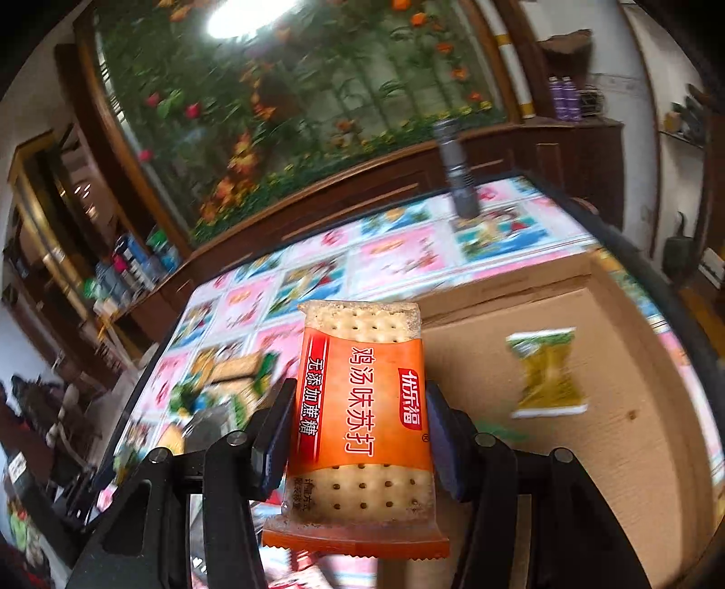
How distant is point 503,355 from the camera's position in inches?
7.89

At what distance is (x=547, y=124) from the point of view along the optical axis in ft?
2.590

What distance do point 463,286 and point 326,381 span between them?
0.527 ft

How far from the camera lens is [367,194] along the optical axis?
111.5cm

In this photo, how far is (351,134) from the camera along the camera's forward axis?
102.8 cm

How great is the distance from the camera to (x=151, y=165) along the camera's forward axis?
1.002 metres

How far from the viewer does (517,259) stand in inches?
10.88

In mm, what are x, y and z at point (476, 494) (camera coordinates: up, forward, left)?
(-51, 61, -33)

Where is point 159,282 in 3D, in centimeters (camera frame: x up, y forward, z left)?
(16.9, 125.9, 110.6)

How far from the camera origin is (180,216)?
3.997ft

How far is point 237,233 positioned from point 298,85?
74.6 cm

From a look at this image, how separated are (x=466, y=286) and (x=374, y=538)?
0.203 meters

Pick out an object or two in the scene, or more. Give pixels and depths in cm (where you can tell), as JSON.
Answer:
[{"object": "orange soda cracker pack", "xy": [363, 408], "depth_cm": 10.3}, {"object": "grey bottle", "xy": [458, 172], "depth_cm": 34.2}, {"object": "yellow-green snack packet", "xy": [548, 372], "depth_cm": 14.7}, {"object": "open cardboard box", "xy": [625, 431]}]

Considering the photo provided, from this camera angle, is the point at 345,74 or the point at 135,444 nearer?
the point at 135,444

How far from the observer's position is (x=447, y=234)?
36.9 cm

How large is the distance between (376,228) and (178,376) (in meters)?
0.425

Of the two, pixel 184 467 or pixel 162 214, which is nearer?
pixel 184 467

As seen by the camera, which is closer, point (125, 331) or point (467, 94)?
point (467, 94)
